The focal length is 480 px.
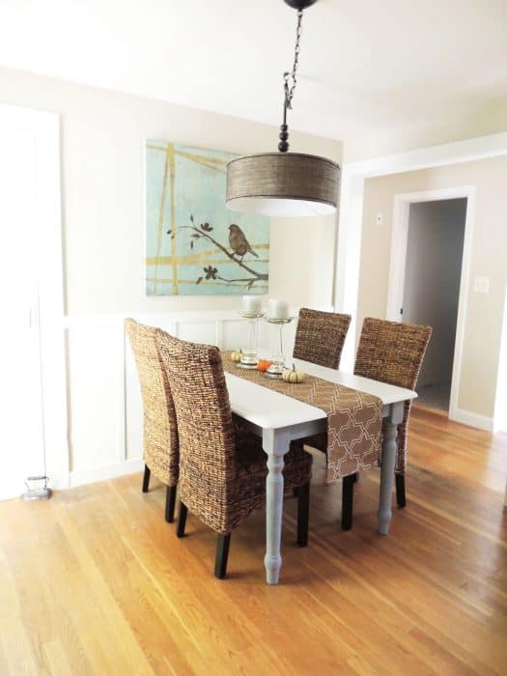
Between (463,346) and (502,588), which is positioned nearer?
(502,588)

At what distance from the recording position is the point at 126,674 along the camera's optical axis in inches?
62.3

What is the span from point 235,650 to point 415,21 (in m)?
2.52

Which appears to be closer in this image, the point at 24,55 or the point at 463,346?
the point at 24,55

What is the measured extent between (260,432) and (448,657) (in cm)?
103

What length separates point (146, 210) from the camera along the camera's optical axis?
2959 millimetres

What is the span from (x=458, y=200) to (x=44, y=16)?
4513 mm

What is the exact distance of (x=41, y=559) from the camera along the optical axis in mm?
2186

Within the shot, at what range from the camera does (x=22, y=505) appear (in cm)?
267

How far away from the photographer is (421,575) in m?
2.14

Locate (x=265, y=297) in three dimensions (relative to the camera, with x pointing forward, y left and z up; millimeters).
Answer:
(3604, -86, 299)

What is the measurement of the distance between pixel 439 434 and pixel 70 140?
3.40 metres

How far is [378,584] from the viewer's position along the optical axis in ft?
6.77

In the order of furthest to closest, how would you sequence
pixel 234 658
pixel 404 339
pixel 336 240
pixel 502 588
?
pixel 336 240
pixel 404 339
pixel 502 588
pixel 234 658

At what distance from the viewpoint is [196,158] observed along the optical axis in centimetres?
308

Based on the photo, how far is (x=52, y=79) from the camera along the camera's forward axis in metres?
2.59

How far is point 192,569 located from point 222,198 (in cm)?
224

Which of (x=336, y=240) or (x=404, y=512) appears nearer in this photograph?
(x=404, y=512)

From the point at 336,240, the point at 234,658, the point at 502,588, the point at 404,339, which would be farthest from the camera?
the point at 336,240

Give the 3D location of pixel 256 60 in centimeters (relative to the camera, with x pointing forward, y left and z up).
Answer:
(241, -1, 138)

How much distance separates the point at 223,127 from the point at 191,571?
2.67m

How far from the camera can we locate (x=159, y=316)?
122 inches

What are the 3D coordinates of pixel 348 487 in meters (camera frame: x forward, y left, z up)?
(2.47, -0.48, -0.76)
